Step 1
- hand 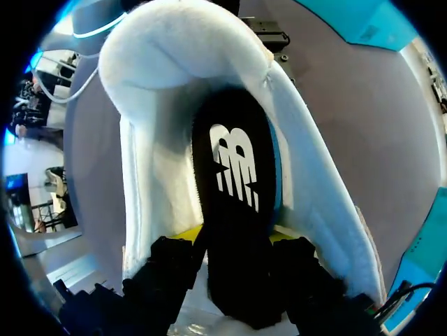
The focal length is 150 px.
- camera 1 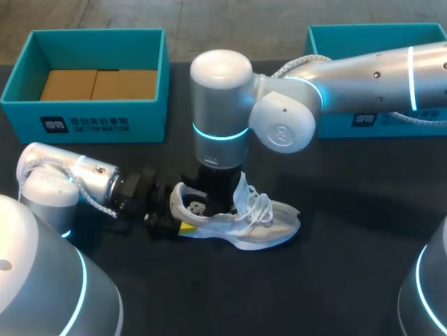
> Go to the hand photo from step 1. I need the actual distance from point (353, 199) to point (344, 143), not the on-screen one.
about 0.06m
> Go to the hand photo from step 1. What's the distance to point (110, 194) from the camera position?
about 0.15m
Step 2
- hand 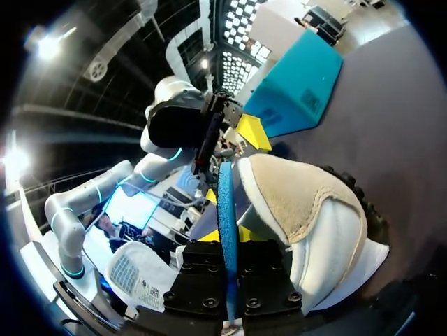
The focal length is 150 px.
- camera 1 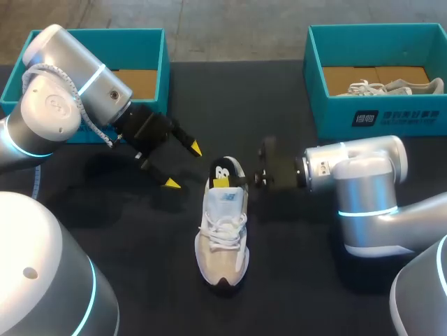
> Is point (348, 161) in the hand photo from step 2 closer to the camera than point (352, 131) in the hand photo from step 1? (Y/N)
N
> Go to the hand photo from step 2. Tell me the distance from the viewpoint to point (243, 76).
about 5.89m
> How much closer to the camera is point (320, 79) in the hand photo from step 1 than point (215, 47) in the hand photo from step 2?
4.94m
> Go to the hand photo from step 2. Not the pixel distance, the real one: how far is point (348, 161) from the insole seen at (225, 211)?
about 0.16m
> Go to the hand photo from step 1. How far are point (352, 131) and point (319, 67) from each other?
about 0.08m
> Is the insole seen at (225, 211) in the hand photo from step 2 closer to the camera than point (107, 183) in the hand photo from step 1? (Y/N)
Y
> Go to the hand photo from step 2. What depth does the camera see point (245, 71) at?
about 5.64m
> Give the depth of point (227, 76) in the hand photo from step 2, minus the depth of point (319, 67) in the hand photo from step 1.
6.04m
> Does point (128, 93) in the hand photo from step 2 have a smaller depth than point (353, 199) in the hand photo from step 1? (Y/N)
N
